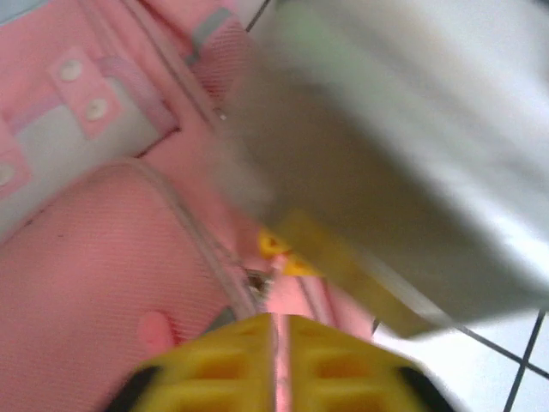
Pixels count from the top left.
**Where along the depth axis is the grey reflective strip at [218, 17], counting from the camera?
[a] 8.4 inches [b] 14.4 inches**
a

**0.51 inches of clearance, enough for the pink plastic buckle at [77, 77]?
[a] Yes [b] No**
b

